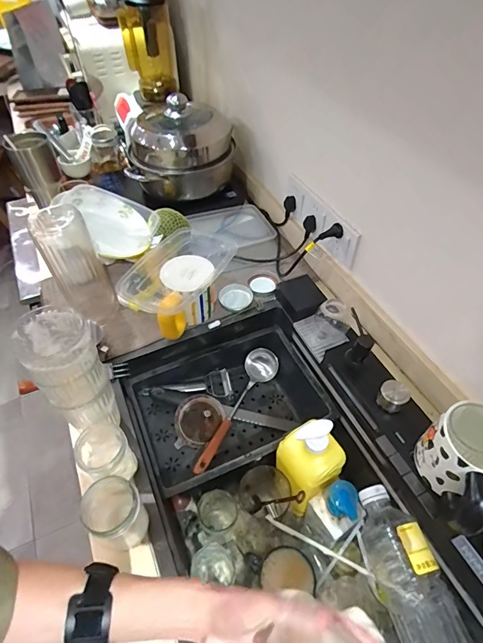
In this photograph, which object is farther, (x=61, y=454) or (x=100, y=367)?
(x=61, y=454)

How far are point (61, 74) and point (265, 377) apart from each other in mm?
1314

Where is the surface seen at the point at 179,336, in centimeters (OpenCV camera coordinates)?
(-11.5, 2.9, 71.3)

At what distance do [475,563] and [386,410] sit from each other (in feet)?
0.696

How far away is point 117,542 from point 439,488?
1.376ft

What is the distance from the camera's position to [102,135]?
3.243ft

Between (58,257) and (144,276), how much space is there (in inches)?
6.84

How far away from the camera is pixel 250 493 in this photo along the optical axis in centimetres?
69.2

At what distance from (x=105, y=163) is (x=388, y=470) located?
102.2cm

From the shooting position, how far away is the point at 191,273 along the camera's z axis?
674 mm

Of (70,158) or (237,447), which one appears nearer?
(237,447)

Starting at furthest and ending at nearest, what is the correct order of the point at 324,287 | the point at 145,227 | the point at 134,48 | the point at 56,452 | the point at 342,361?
the point at 56,452 → the point at 134,48 → the point at 324,287 → the point at 145,227 → the point at 342,361

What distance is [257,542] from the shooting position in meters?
0.670

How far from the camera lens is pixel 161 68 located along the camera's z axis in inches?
39.90

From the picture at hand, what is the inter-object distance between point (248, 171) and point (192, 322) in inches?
20.33

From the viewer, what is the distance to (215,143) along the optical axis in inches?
33.86

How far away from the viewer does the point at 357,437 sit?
64.7 cm

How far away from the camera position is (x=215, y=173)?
2.869 ft

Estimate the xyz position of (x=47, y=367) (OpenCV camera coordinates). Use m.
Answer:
(-0.208, 0.049, 0.409)

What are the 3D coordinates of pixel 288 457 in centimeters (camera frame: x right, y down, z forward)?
(7.1, 20.6, 57.8)

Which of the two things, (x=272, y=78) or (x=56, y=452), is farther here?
(x=56, y=452)

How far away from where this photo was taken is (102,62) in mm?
1019

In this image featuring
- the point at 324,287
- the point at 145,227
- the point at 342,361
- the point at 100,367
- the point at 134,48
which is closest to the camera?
the point at 100,367
